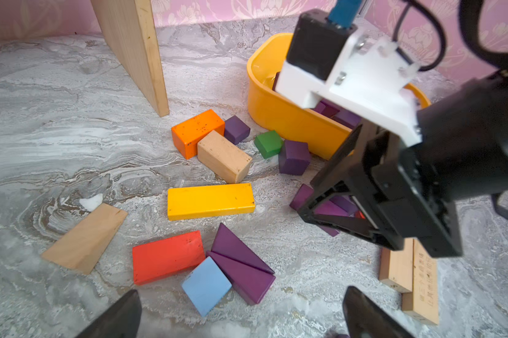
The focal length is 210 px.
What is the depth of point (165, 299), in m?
0.180
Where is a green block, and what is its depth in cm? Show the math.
Location: (268, 140)
Edges: (257, 148), (281, 139)
Apparent span = sqrt((281 - 257)^2 + (148 - 139)^2) = 26 px
Real span: about 3.5 cm
Depth = focal length * real span / apparent span = 210 * 3.5 / 26 = 28.3 cm
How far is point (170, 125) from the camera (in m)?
0.281
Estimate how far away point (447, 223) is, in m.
0.113
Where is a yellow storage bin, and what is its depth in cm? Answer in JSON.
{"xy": [301, 125], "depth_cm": 25.5}
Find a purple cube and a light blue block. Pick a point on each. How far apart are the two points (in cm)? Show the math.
Purple cube: pixel (295, 156), depth: about 24.7 cm
Light blue block: pixel (207, 285), depth: about 16.4 cm
Gap across the image: about 13.9 cm
Depth gap = 24.7 - 16.4 = 8.3 cm
Distance = sqrt(gap across the image^2 + depth gap^2) = sqrt(13.9^2 + 8.3^2) = 16.2 cm
